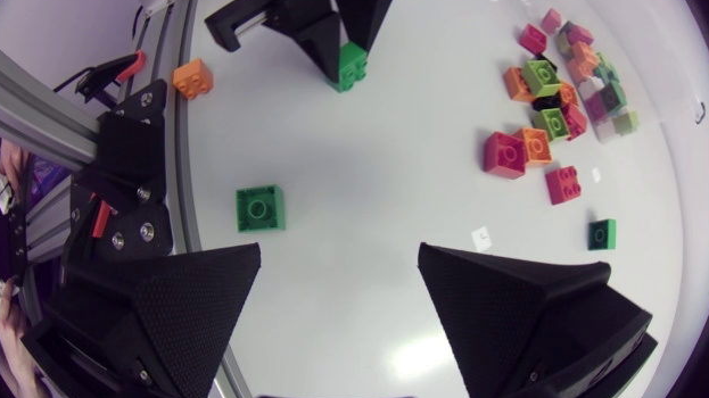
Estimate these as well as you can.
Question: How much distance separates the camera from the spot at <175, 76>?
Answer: About 18.3 cm.

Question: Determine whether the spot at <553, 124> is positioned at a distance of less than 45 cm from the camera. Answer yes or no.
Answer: Yes.

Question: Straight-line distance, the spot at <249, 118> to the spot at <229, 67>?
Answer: About 7.4 cm.

